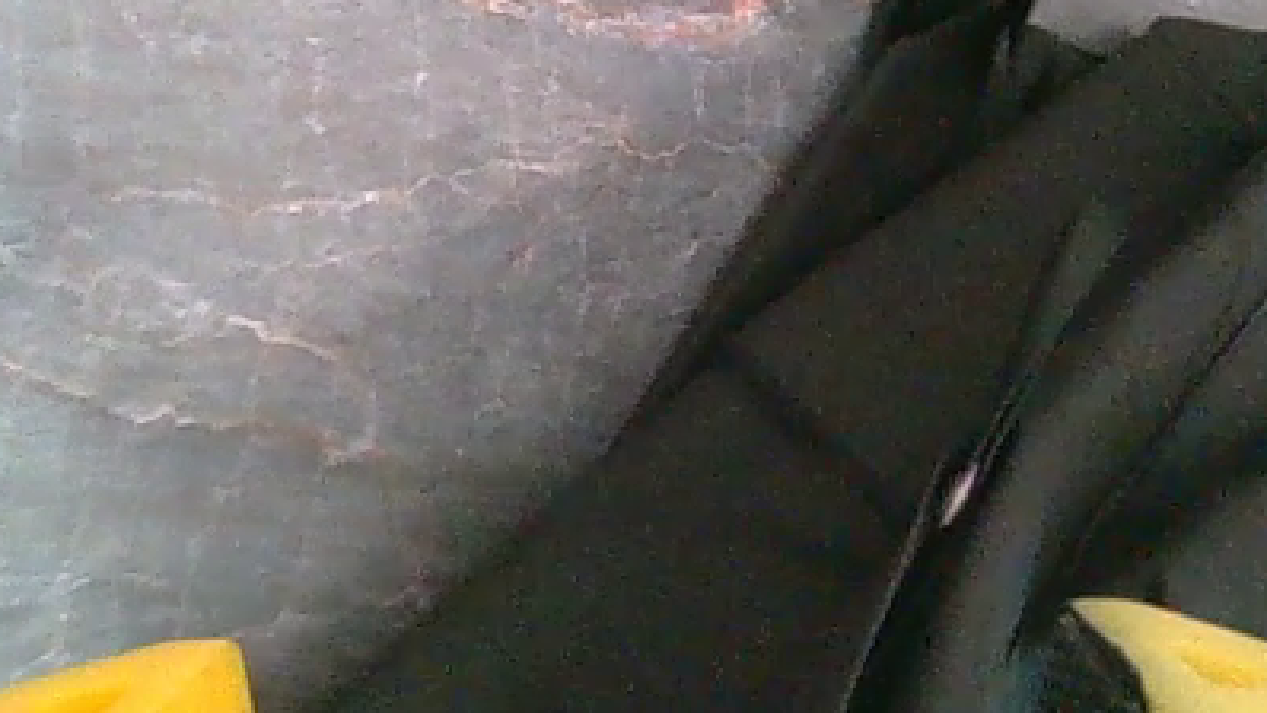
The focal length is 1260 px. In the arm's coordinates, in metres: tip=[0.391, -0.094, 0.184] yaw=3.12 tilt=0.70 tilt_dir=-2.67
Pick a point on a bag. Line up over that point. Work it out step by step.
Bag: at (1179, 323)
Going straight down, the gripper lands at: (108, 300)
Gap right in the picture ≈ 0.180 m
Gap up in the picture ≈ -0.013 m
Picture right, in the arm's axes = (cos(yaw), sin(yaw)) = (cos(3.12), sin(3.12)) = (-1.000, 0.022)
Picture up, in the arm's axes = (-sin(yaw), cos(yaw)) = (-0.022, -1.000)
Move = gap right × picture right + gap up × picture up = 0.180 × (-1.000, 0.022) + (-0.013) × (-0.022, -1.000) = (-0.180, 0.017) m
Goal = tip + move = (0.391, -0.094) + (-0.180, 0.017) = (0.211, -0.077) m
Length of the move = √((-0.180)² + 0.017²) = 0.181 m
Lined up to begin with (within 0.02 m)? 0.181 ≥ 0.02, so no
